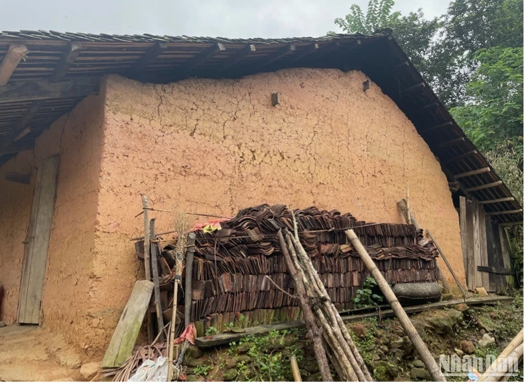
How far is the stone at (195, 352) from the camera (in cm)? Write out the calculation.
Endpoints: (186, 352), (203, 352)
Real size ≈ 16.2 cm
Size in the image = 203 − 186 = 17 px
Focal length ≈ 420 px
Depth = focal length × real size ÷ size in the image = 420 × 16.2 ÷ 17 = 400.2 cm
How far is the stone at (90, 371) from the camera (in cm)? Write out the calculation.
Endpoints: (79, 369), (99, 369)
Real size ≈ 20.0 cm
Size in the image = 99 − 79 = 20 px
Depth = focal length × real size ÷ size in the image = 420 × 20.0 ÷ 20 = 420.0 cm
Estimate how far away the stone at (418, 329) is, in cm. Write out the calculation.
Endpoints: (412, 319), (424, 336)
Real size ≈ 26.5 cm
Size in the image = √((424 − 412)² + (336 − 319)²) = 21 px
Depth = focal length × real size ÷ size in the image = 420 × 26.5 ÷ 21 = 530.0 cm
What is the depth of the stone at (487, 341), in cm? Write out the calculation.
Endpoints: (478, 341), (495, 340)
Real size ≈ 23.7 cm
Size in the image = √((495 − 478)² + (341 − 340)²) = 17 px
Depth = focal length × real size ÷ size in the image = 420 × 23.7 ÷ 17 = 585.5 cm
